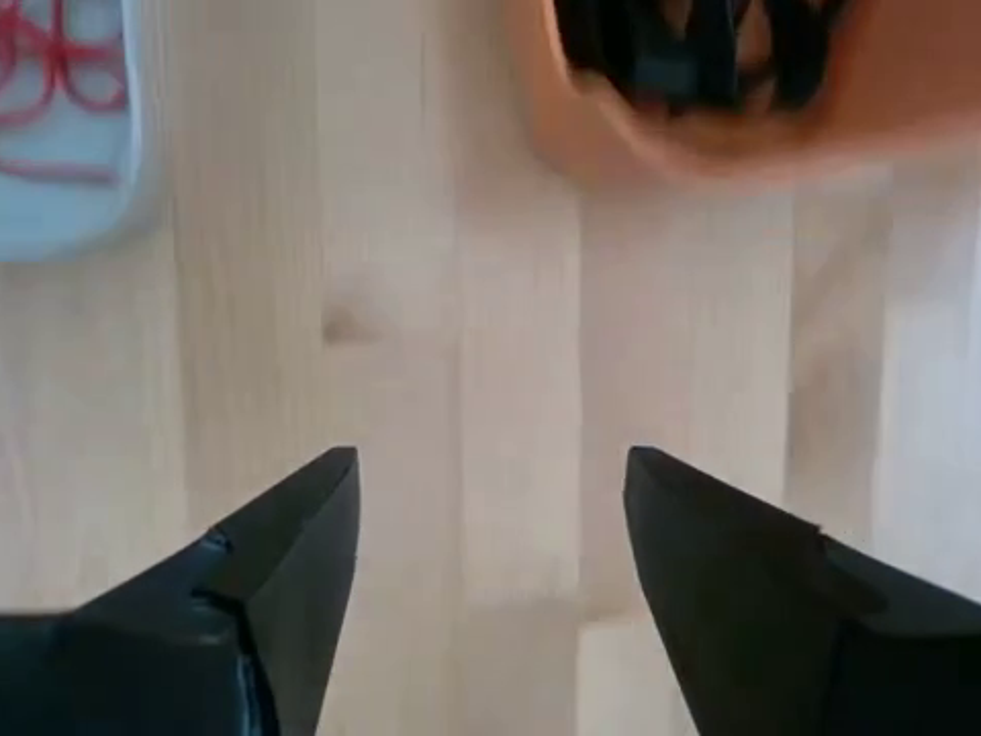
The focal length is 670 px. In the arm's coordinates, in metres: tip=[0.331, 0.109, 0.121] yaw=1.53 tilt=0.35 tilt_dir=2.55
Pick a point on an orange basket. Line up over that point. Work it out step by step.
Orange basket: at (937, 60)
Spot straight below the gripper: (395, 399)
Offset right in the image ~ 0.170 m
Offset up in the image ~ 0.111 m
Image right, in the arm's axes = (cos(yaw), sin(yaw)) = (cos(1.53), sin(1.53)) = (0.041, 0.999)
Image up, in the arm's axes = (-sin(yaw), cos(yaw)) = (-0.999, 0.041)
Move = offset right * image right + offset up * image up = 0.170 * (0.041, 0.999) + 0.111 * (-0.999, 0.041) = (-0.104, 0.174) m
Target = tip + move = (0.331, 0.109) + (-0.104, 0.174) = (0.227, 0.283) m
Length of the move = sqrt((-0.104)**2 + 0.174**2) = 0.203 m
Already lined up (within 0.02 m)? 0.203 >= 0.02, so no
